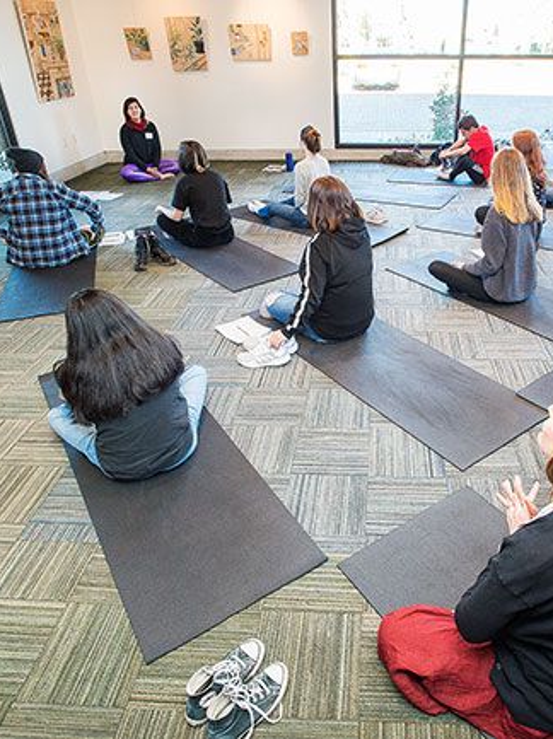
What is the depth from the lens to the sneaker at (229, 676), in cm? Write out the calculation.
Edges: (185, 717), (263, 642)
Actual size parallel to the image plane ≈ 29.3 cm
Apparent size = sqrt((263 - 185)^2 + (717 - 642)^2) = 108 px
Focal length ≈ 550 px
Distance from the camera = focal length * actual size / apparent size = 550 * 29.3 / 108 = 149.2 cm
